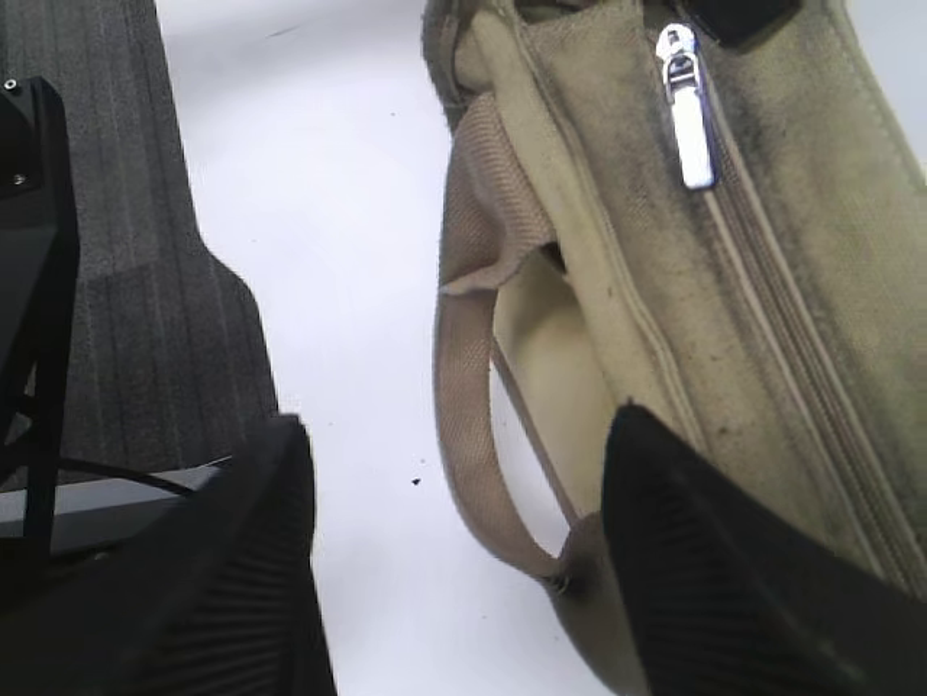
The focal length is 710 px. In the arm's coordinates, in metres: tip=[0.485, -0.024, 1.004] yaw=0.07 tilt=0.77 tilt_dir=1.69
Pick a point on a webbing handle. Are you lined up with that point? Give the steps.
Webbing handle: pixel (464, 377)
Spot straight below the gripper: (474, 531)
Gap right in the image ≈ -0.004 m
Gap up in the image ≈ 0.063 m
Image right, in the arm's axes = (cos(yaw), sin(yaw)) = (cos(0.07), sin(0.07)) = (0.998, 0.070)
Image up, in the arm's axes = (-sin(yaw), cos(yaw)) = (-0.070, 0.998)
Move = gap right × image right + gap up × image up = -0.004 × (0.998, 0.070) + 0.063 × (-0.070, 0.998) = (-0.008, 0.063) m
New position = tip + move = (0.485, -0.024) + (-0.008, 0.063) = (0.477, 0.039) m
Length of the move = √((-0.008)² + 0.063²) = 0.064 m
Lined up (within 0.02 m)? 0.064 ≥ 0.02, so no
